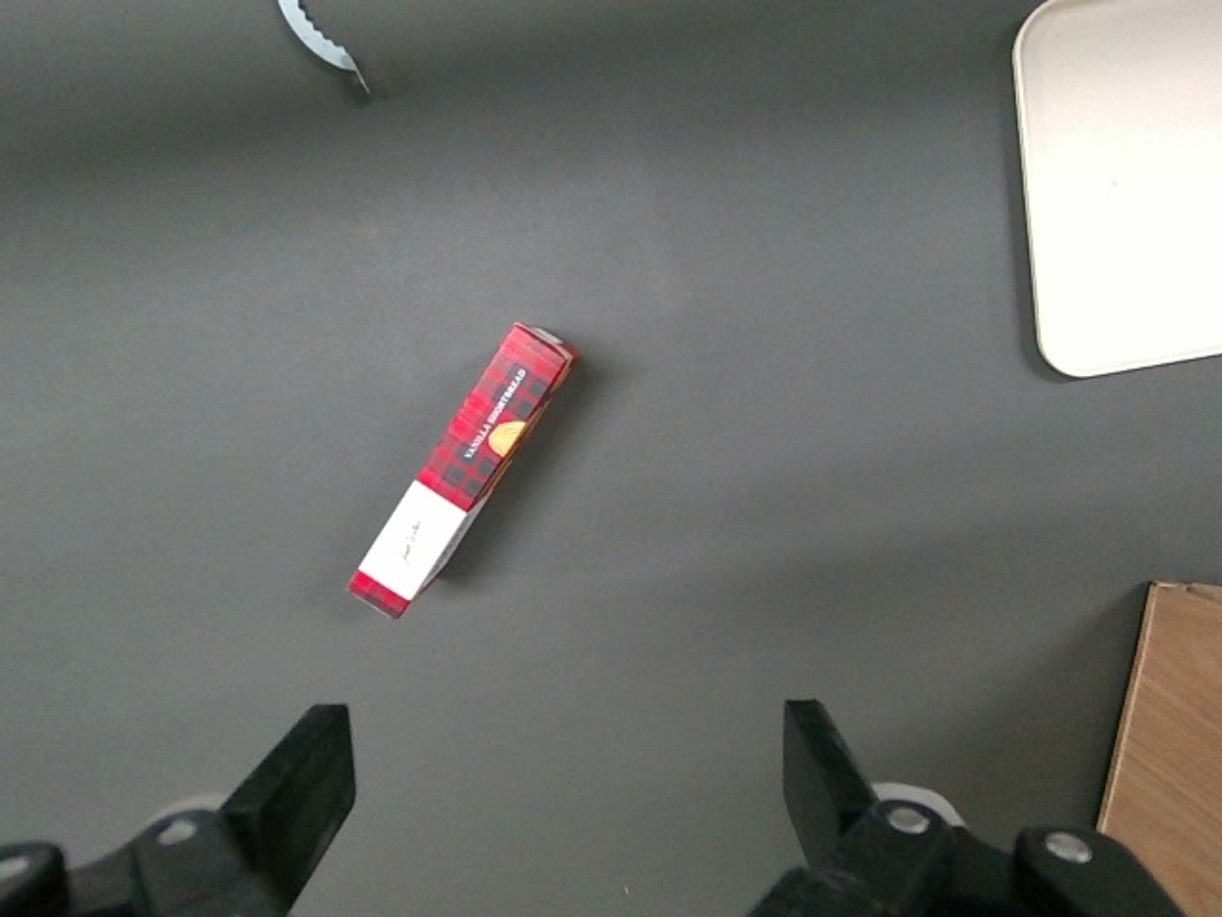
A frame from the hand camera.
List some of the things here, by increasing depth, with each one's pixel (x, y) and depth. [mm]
red and white box: [478, 446]; 456 mm
white tray: [1119, 102]; 503 mm

